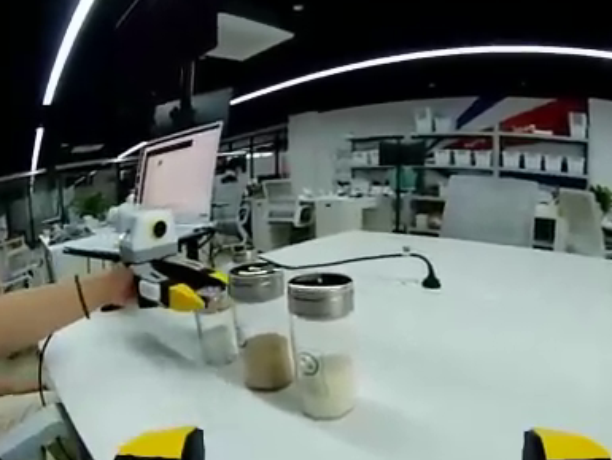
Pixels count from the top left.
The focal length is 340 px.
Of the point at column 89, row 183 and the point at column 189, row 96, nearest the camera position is the point at column 189, row 96.
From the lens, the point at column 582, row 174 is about 355.1 cm away.
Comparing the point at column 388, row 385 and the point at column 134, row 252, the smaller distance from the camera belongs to the point at column 388, row 385.
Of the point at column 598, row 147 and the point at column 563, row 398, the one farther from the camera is the point at column 598, row 147.
